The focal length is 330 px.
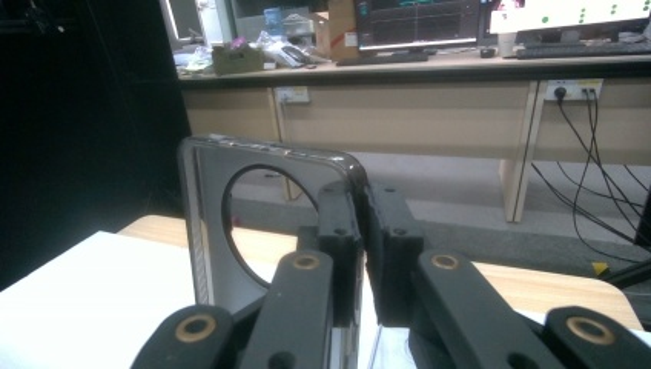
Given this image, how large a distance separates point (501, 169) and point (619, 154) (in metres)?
0.801

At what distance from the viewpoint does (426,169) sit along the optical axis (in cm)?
229.5

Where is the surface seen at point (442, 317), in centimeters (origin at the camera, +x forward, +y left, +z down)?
(5.8, -2.0, 2.3)

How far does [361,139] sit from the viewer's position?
171.0 centimetres

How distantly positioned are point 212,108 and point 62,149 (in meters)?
0.833

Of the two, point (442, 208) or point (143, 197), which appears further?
point (442, 208)

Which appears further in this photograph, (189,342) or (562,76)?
(562,76)

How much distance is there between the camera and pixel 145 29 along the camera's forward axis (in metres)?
1.252

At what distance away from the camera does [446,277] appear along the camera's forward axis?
6.5 cm

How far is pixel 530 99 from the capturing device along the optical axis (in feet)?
4.474

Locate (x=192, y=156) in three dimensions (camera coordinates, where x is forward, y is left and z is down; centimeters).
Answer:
(16.3, 6.5, -1.4)

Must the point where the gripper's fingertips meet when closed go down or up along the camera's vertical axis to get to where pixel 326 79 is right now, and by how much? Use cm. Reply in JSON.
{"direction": "up", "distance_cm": 46.7}

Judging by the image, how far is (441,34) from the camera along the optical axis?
165.0cm

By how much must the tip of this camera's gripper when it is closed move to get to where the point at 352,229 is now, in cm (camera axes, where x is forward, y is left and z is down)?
(-3.1, 0.2, 0.4)

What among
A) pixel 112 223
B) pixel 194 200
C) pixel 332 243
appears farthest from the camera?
pixel 112 223

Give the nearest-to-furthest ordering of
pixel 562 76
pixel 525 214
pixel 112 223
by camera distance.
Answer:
1. pixel 562 76
2. pixel 112 223
3. pixel 525 214

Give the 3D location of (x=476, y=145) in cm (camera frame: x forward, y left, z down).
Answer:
(155.4, -70.6, -18.6)

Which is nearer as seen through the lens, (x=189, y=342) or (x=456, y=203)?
(x=189, y=342)

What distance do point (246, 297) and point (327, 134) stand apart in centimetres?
160.2

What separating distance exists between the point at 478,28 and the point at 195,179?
5.866ft

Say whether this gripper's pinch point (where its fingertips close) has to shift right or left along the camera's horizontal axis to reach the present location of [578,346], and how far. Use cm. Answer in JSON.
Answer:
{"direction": "right", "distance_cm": 3.0}

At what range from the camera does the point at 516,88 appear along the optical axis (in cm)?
137.7

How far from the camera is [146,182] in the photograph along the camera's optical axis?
4.992ft

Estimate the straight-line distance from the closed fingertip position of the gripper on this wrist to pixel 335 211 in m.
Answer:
0.022

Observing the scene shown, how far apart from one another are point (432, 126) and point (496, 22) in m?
0.553

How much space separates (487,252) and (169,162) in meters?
1.472

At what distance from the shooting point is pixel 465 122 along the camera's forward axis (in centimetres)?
152.1
